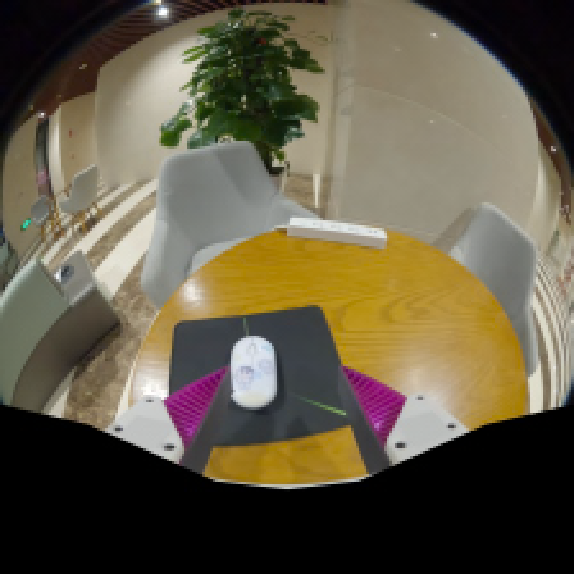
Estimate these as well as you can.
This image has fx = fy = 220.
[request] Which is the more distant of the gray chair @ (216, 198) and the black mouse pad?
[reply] the gray chair
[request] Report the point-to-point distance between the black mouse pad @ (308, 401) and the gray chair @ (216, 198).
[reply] around 939 mm
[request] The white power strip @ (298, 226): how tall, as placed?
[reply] around 30 mm
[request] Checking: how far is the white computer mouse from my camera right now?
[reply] around 269 mm
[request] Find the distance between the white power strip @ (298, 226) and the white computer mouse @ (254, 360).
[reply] around 332 mm
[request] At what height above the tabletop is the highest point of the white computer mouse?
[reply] around 29 mm
